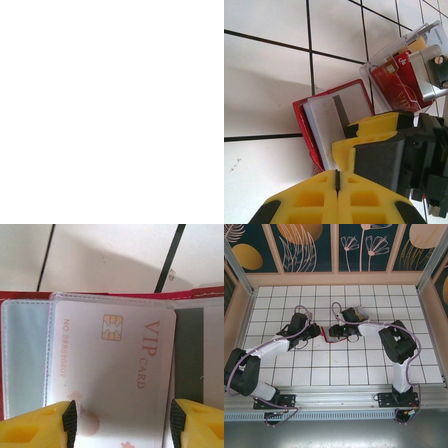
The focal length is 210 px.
- Please state the horizontal and vertical adjustment that aligns the gripper's axis with the pale VIP credit card at (x=108, y=379). Use centimetres. Answer in JSON. Use signs: + is right and down.
- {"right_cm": -0.7, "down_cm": -1.2}
- Please state the horizontal and vertical adjustment that aligns the gripper's axis with the red card holder at (x=16, y=296). Use centimetres. Answer in JSON. Use signs: + is right and down.
- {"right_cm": -4.9, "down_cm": -4.4}
- How far ahead, along the approach direction, is the pale VIP credit card at (x=108, y=379) from the gripper fingers in centimetres? Answer in JSON.
- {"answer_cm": 0.8}
- How far is it, along the gripper's heading, from the fingertips to the red card holder at (x=16, y=296) in centimetres? Answer in JSON.
- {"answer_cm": 2.6}
